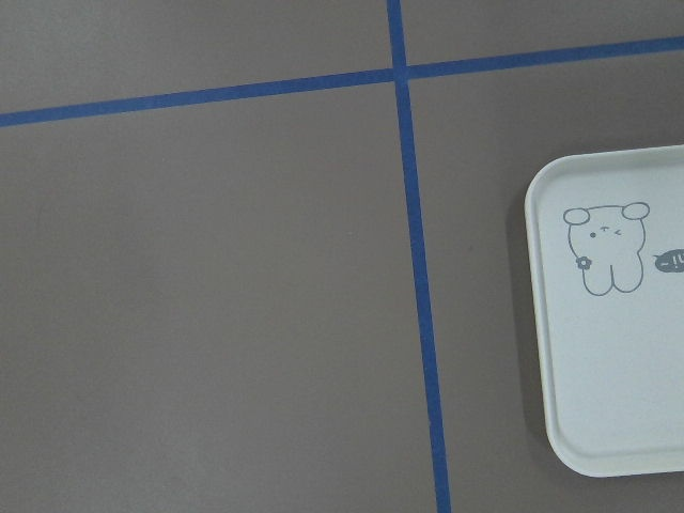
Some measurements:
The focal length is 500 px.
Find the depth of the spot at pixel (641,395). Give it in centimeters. 34.9 cm
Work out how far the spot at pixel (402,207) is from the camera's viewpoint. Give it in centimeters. 36.1 cm
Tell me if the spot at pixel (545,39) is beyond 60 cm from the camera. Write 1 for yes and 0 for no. 0
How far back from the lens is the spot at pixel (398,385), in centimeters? 35.9 cm
